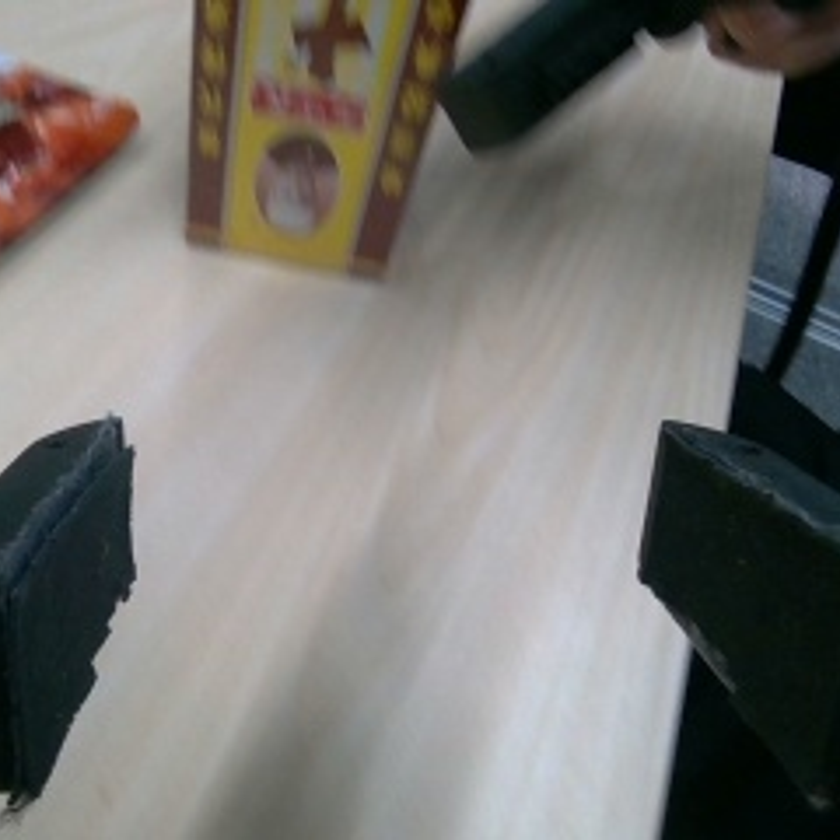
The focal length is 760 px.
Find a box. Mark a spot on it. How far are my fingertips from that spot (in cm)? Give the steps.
Where the fingertips would meet: at (387, 471), depth ~ 11.4 cm
Box: at (320, 71), depth ~ 18.0 cm
Forward = object depth - fingertip depth = 18.0 - 11.4 = 6.6 cm
Right of the fingertips ~ -1.0 cm
Down from the fingertips ~ -9.0 cm
Distance = sqrt(forward**2 + right**2 + down**2) = sqrt(6.6**2 + (-1.0)**2 + (-9.0)**2) = 11.2 cm
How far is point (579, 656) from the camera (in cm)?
16.8
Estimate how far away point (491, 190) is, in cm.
26.0
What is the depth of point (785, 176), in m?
1.43
